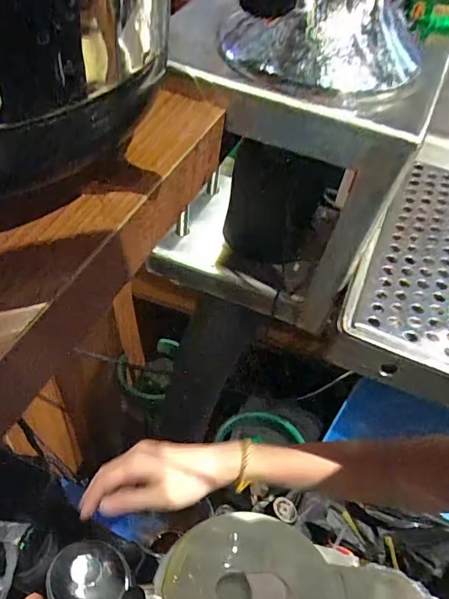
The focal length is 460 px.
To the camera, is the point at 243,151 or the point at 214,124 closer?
the point at 214,124

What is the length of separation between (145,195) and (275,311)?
180mm

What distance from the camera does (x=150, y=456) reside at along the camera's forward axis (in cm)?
40.0

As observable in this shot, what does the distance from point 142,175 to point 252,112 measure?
0.094m

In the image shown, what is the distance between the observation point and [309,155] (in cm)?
31.0

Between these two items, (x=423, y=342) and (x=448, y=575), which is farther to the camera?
(x=448, y=575)

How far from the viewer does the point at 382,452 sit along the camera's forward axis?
15.92 inches

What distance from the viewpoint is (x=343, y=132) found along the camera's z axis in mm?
296

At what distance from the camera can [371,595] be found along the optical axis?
303mm

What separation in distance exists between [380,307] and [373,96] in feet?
0.375

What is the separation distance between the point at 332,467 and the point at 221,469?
3.81 inches

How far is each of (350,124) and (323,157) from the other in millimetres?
20

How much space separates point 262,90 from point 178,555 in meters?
0.314

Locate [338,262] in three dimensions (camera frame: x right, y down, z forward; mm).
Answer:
(72, -15, 343)

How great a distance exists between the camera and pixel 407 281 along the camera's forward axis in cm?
35.4

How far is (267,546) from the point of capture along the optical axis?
0.329 metres

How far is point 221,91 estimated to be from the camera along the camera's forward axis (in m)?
0.308

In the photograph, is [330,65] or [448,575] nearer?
[330,65]

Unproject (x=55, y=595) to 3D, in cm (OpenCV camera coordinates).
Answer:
(-18.7, 32.8, 41.9)

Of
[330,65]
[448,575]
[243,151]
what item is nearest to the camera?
[330,65]

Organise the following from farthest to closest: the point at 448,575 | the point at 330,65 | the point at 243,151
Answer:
1. the point at 448,575
2. the point at 243,151
3. the point at 330,65

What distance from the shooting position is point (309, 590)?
11.91 inches

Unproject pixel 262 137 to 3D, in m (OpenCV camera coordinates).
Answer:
(0.017, -0.083, 0.315)
